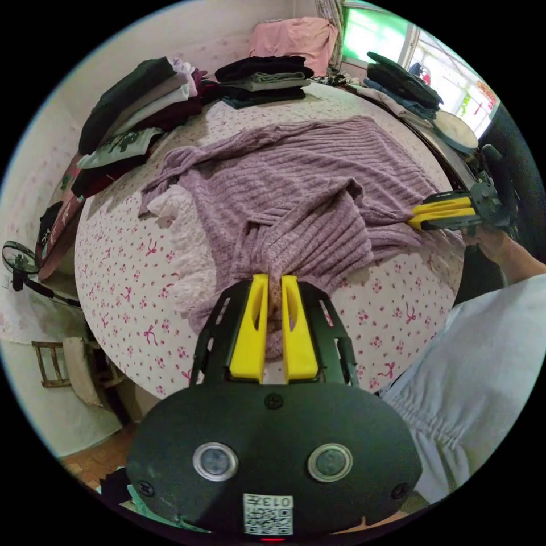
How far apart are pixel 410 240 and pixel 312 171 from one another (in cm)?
22.0

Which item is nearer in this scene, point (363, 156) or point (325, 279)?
point (325, 279)

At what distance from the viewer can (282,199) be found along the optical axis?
235 mm

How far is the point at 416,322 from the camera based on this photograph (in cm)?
20.5

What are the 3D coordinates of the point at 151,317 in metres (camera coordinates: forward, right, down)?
(0.213, -0.205, 0.065)

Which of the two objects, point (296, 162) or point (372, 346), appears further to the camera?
point (296, 162)

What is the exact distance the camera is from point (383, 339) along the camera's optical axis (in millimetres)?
202

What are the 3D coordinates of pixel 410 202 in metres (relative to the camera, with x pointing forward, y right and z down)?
(0.246, 0.290, -0.160)

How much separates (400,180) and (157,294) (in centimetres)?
54.8

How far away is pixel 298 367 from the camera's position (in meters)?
0.063

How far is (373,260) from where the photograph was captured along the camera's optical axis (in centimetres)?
22.2

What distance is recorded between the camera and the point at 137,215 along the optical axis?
0.814 ft

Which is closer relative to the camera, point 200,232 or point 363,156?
point 200,232

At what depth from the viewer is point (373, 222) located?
0.237 m

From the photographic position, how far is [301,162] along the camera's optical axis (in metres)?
0.264

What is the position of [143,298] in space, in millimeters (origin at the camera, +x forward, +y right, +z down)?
(220, -228, 36)

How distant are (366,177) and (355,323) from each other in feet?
0.929

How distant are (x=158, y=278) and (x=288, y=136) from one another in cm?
39.9

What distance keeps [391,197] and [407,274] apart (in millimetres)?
156

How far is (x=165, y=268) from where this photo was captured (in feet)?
0.755

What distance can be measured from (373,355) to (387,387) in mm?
73
